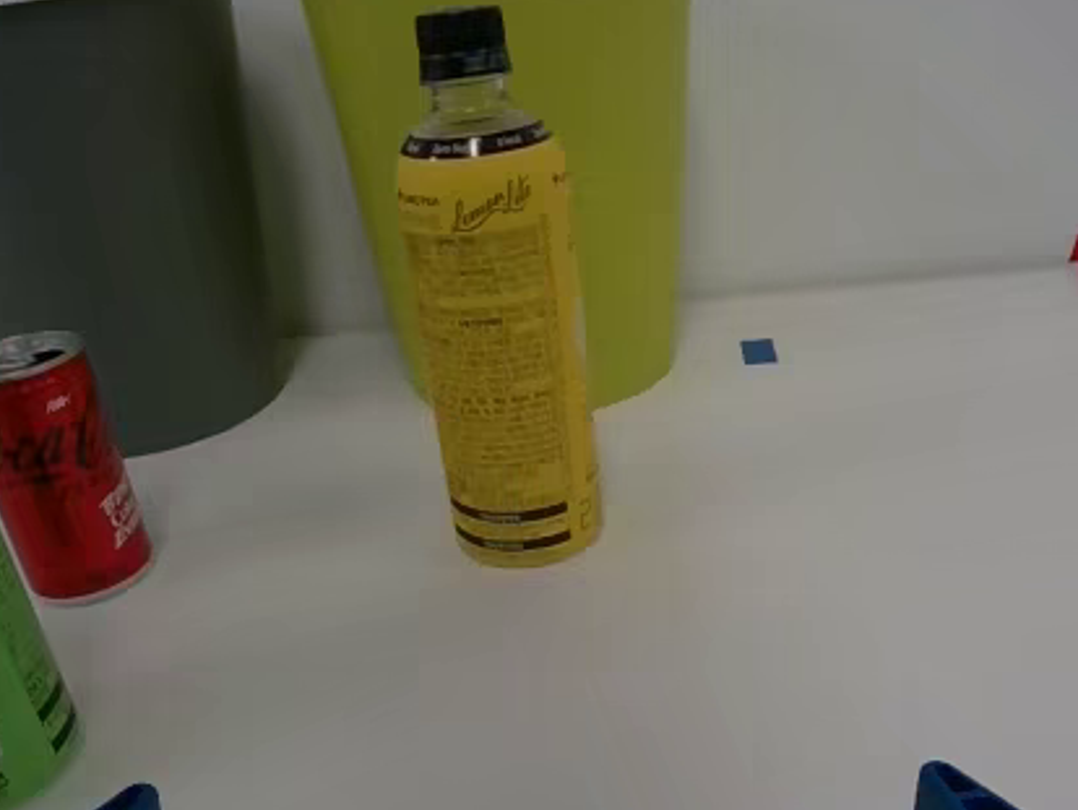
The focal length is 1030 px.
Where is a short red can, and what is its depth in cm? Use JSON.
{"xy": [55, 467], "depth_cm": 40.0}
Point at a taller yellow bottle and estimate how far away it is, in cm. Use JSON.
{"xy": [501, 326], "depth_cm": 36.4}
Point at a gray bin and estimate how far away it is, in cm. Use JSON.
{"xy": [89, 209], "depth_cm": 48.7}
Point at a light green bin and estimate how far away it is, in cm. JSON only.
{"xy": [587, 87], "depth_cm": 45.8}
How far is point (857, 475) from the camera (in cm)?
45.4
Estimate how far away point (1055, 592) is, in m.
0.37
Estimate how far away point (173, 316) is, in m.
0.53
